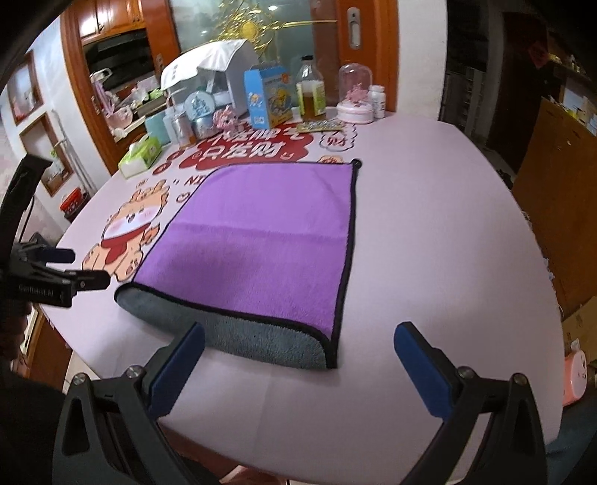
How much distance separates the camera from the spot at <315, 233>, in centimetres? 29.1 centimeters.
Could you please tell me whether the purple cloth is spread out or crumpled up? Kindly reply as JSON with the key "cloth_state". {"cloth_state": "spread out"}
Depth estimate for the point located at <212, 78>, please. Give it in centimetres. 50.9 centimeters.
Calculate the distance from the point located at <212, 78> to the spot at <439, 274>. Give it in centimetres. 77.4 centimeters.
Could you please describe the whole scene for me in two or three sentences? A pale, rounded table in a home holds a purple cloth with black edging and a grey strip along its near side. Behind it are a bottle, a blue carton, a clear dome with something pink inside and other small items, near a red and white cartoon design. Black gripper parts with blue pads reach in from the bottom, and there are wood-framed doors and cabinets in the background.
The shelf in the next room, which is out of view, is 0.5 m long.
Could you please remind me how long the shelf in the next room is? It is 0.5 m long.
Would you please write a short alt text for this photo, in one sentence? A purple cloth with a dark edge lies on a pale table in a home, with gripper parts visible in the foreground.
